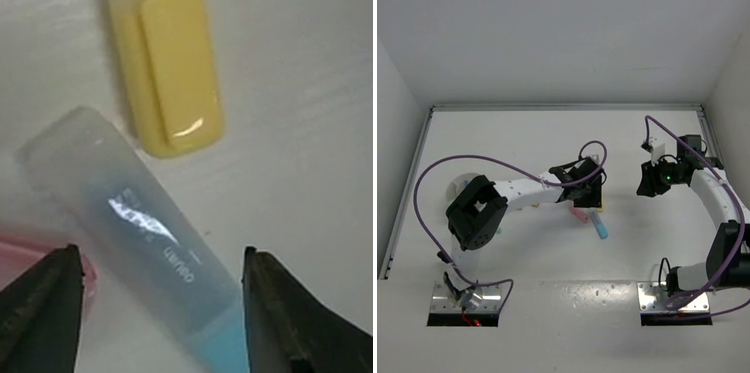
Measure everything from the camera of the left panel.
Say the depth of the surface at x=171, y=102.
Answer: 0.169 m
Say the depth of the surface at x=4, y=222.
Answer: 0.182 m
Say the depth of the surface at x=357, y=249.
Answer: 0.232 m
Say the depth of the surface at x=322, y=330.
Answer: 0.097 m
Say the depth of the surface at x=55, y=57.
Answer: 0.170 m
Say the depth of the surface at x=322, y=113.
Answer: 0.205 m
